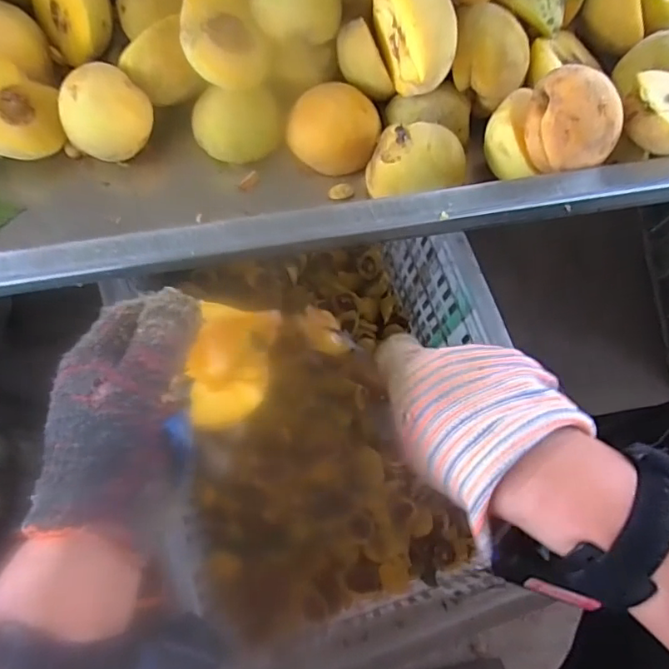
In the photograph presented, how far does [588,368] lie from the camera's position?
78.4 cm

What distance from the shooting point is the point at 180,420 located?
9.35 inches

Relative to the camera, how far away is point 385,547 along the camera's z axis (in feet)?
1.92

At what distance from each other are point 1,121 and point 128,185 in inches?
3.42

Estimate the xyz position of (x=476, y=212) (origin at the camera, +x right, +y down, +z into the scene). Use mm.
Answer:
(87, -75, 330)

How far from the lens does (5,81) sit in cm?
36.7

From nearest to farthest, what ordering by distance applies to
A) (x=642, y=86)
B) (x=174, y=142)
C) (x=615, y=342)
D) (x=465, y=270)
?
(x=642, y=86)
(x=174, y=142)
(x=465, y=270)
(x=615, y=342)

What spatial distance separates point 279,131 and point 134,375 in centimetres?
23.6

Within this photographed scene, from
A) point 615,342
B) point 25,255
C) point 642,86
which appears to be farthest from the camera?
point 615,342

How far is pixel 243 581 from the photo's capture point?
566 mm

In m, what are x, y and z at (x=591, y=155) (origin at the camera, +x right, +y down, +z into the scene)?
(0.162, -0.113, 0.341)

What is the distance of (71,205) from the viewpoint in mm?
385

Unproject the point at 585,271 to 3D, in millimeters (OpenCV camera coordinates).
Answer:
(373, -93, 798)

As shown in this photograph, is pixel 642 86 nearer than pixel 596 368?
Yes

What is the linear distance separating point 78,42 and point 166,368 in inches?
11.60

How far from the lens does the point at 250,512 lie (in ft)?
1.89

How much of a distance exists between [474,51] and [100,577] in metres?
0.38

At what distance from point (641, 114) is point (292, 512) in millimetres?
464

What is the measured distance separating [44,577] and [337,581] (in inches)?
16.28

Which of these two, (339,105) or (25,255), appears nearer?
(25,255)

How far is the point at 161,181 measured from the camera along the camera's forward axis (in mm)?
399

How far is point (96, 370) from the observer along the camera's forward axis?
23.4 cm

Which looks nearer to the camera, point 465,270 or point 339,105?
point 339,105
